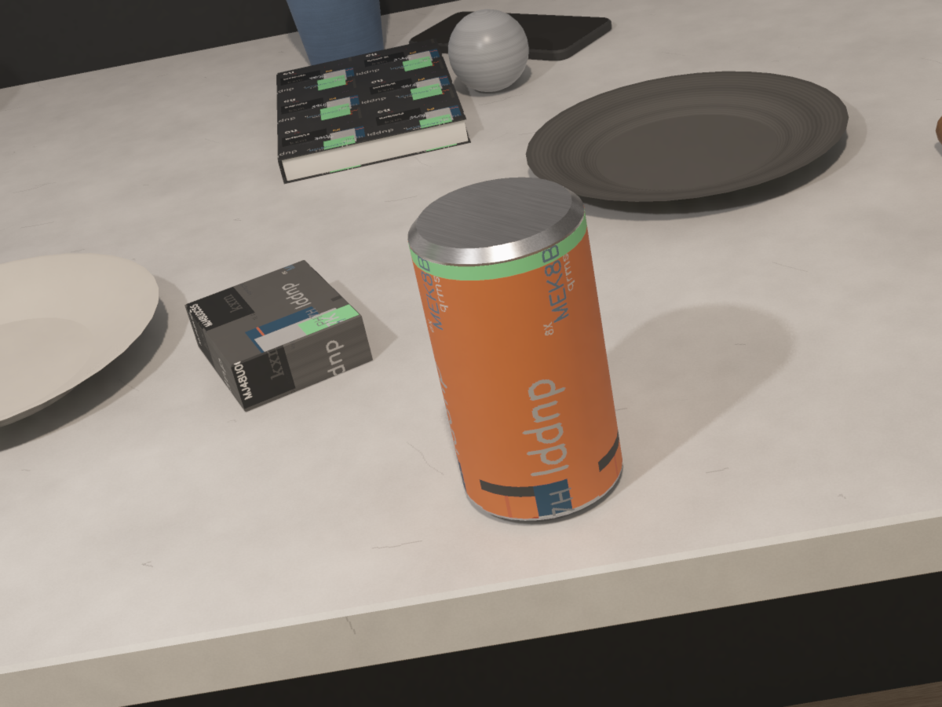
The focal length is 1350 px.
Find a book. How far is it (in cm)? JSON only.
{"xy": [366, 111], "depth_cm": 92.2}
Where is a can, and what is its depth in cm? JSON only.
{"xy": [519, 346], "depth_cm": 48.5}
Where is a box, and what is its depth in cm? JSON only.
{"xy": [278, 334], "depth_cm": 64.8}
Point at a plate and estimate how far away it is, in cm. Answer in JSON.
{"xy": [688, 136], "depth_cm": 81.9}
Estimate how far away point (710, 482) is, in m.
0.533
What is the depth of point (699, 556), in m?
0.499
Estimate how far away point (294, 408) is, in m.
0.638
